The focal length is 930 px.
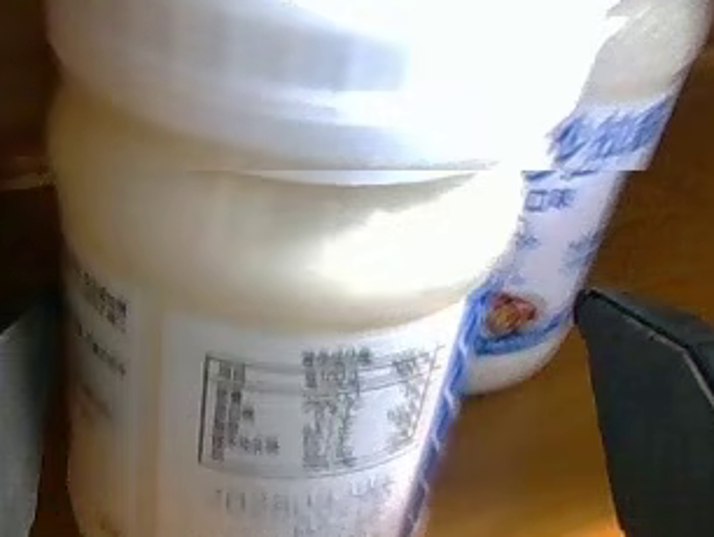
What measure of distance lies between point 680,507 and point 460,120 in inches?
1.71

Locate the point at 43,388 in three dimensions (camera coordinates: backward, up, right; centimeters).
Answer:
(-11.2, -1.5, -3.9)

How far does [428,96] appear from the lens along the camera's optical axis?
0.266 feet

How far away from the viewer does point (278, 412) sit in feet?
0.329

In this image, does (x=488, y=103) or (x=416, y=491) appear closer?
(x=488, y=103)

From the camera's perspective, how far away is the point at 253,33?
0.249ft

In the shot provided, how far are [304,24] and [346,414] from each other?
4.6cm

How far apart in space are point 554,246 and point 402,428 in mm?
61

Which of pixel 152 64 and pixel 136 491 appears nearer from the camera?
pixel 152 64

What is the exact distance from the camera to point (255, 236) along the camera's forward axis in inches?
3.46

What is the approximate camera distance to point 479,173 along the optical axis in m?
0.095

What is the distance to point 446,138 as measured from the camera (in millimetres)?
85

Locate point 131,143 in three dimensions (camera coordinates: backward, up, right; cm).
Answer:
(-8.8, 1.2, -2.2)

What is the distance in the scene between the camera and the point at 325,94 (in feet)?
0.258

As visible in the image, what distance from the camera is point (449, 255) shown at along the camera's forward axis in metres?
0.096

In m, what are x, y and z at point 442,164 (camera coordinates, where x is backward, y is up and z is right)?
(-0.088, 0.010, 0.008)

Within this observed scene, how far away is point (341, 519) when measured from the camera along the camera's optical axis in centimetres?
11.3

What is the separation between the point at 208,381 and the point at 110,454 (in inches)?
0.88
